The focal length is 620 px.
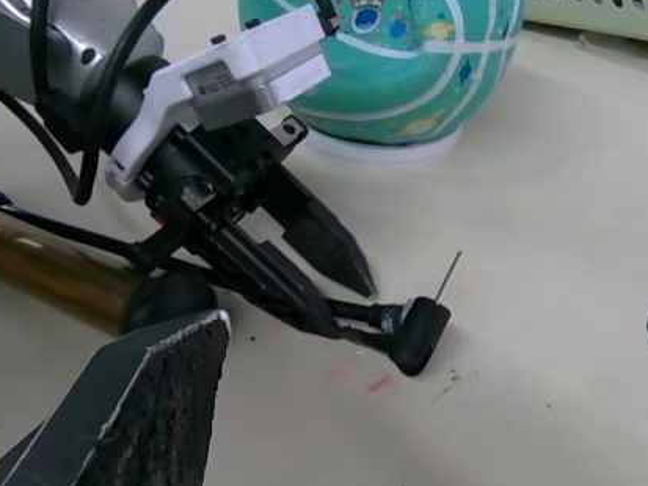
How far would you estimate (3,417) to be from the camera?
230mm

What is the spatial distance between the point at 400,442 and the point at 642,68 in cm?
44.5

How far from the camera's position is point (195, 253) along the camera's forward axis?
0.266 metres

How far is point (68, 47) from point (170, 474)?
0.217 metres

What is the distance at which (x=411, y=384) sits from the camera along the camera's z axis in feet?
0.774

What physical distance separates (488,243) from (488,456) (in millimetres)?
126

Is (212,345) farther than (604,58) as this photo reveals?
No

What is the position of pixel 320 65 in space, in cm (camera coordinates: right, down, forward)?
(-0.1, -6.6, 23.4)

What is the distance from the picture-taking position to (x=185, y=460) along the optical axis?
81 mm

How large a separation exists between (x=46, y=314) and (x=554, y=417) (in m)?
0.216

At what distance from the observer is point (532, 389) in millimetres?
231

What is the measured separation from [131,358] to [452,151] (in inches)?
13.28

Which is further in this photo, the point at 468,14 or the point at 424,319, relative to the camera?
the point at 468,14

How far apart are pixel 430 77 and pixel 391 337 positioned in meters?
0.147

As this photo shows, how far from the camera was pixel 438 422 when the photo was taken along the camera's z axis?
22.1 centimetres

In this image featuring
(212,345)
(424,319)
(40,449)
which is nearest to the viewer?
(40,449)

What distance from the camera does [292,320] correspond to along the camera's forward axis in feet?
0.856

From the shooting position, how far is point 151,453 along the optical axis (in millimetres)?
71

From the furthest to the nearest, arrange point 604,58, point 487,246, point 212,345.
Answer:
1. point 604,58
2. point 487,246
3. point 212,345

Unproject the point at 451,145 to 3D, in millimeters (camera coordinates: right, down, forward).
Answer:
(81, -62, 388)

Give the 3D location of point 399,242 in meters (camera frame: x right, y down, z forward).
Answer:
(0.038, 0.000, 0.307)

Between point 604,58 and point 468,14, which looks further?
point 604,58

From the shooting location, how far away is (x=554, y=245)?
30.4cm
